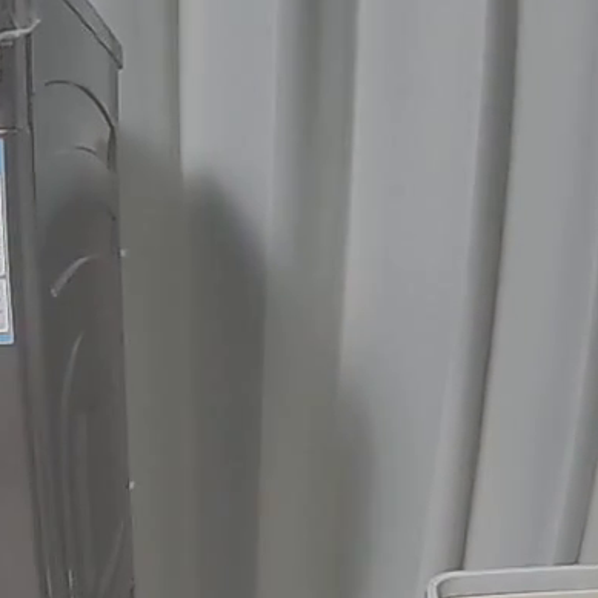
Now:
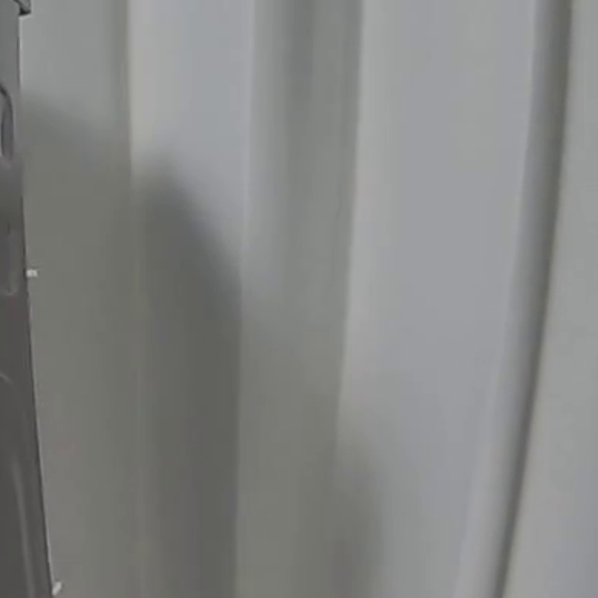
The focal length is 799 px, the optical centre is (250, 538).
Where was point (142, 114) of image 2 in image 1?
[190, 133]
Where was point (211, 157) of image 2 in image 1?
[243, 164]
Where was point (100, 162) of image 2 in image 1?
[160, 168]
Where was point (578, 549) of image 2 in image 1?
[528, 473]
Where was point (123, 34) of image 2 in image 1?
[177, 76]
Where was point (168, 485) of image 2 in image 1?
[208, 418]
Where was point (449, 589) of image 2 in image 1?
[425, 501]
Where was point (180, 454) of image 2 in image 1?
[218, 393]
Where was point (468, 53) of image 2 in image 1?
[435, 91]
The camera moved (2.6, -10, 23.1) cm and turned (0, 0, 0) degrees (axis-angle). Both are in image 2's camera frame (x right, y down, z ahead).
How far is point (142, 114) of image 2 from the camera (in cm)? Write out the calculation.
In image 1: (190, 133)
Lens distortion: too large to triangulate
Depth by eye ≈ 66.0 cm
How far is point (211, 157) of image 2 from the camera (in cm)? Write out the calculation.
In image 1: (243, 164)
Lens distortion: too large to triangulate
Depth by eye ≈ 63.8 cm
